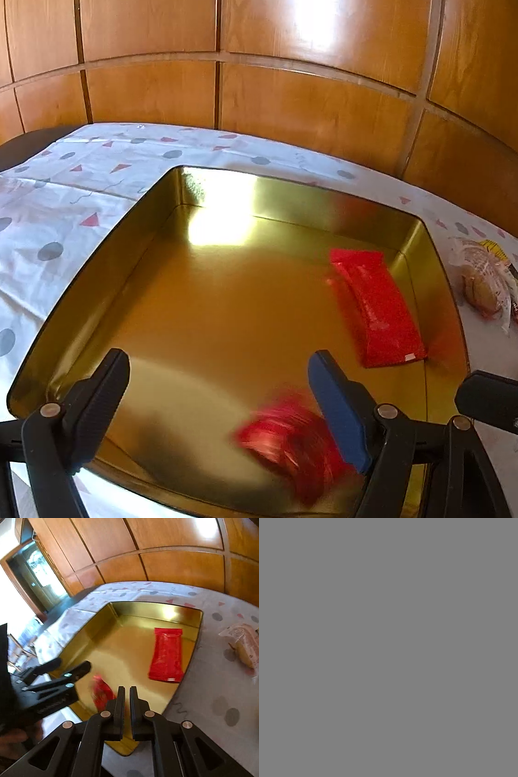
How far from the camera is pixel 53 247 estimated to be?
242 millimetres

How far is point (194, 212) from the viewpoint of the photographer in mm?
306

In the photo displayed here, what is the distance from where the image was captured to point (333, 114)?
469 mm

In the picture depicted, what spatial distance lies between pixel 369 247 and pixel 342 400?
0.791 feet

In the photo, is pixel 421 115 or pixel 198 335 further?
pixel 421 115

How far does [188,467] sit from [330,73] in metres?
0.569

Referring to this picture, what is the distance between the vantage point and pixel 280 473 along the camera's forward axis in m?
0.137

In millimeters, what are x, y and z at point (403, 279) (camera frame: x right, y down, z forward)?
(155, 19, 273)

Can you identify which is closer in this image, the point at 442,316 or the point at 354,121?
the point at 442,316

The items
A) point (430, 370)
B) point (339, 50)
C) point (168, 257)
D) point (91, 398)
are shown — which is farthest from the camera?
point (339, 50)

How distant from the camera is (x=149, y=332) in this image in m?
0.196

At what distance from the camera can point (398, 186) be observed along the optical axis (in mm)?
441

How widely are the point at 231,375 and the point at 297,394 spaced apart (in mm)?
48

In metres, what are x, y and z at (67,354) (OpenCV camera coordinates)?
(-0.135, 0.068, 0.159)

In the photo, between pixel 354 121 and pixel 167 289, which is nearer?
pixel 167 289

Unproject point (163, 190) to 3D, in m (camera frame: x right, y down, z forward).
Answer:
(-0.094, -0.070, 0.266)

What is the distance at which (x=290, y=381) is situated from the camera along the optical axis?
0.608 feet

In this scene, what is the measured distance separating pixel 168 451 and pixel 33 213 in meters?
0.322

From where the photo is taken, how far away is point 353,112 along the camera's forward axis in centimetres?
45.4

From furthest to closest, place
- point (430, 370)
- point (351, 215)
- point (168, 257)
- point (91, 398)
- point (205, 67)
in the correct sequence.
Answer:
1. point (205, 67)
2. point (351, 215)
3. point (168, 257)
4. point (430, 370)
5. point (91, 398)

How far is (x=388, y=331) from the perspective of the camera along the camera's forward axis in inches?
8.17

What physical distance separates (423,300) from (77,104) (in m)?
0.859

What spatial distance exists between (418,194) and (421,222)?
23.5cm
